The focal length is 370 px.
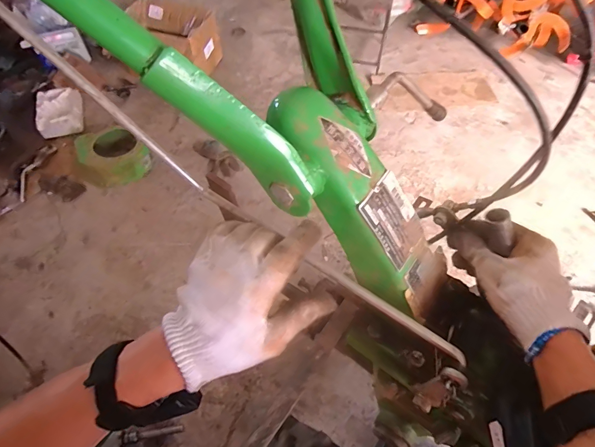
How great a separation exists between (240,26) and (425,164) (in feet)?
3.233

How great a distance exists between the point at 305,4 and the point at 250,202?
86.3 centimetres

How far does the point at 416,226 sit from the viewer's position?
362 mm

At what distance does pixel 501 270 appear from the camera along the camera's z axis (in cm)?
37.2

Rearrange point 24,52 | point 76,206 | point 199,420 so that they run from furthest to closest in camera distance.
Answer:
point 24,52, point 76,206, point 199,420

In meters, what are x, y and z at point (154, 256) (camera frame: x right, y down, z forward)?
(-0.382, 0.087, 0.987)

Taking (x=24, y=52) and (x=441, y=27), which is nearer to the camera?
(x=24, y=52)

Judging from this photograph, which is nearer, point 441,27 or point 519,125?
point 519,125

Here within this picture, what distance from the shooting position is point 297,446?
56.4cm

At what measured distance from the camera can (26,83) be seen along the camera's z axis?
1289 mm

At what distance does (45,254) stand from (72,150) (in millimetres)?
333

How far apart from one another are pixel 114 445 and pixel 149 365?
633 mm

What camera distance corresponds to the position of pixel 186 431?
845mm

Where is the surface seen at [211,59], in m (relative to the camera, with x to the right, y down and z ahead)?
(-0.314, -0.599, 1.354)

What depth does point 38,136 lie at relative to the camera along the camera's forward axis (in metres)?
1.142

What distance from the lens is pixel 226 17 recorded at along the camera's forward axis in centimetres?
165.1

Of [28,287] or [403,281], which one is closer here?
[403,281]

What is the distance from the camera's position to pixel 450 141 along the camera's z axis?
1.333m

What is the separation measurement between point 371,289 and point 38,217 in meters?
1.073

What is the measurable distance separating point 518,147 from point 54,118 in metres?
1.620

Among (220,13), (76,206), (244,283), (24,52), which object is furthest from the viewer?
(220,13)

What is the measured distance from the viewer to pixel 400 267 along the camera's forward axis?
1.153 feet

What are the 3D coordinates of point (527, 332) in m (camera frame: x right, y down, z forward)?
(0.211, 0.100, 0.340)
